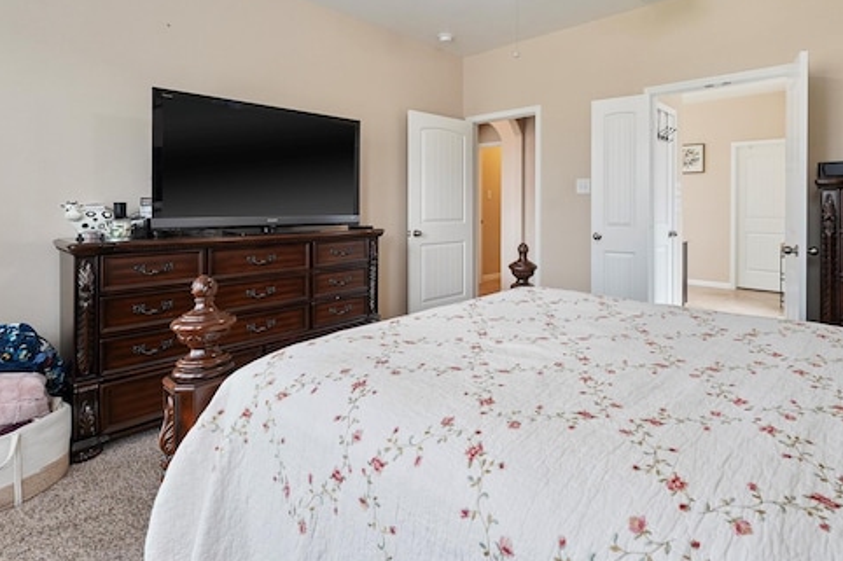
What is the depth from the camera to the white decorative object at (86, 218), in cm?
236.7
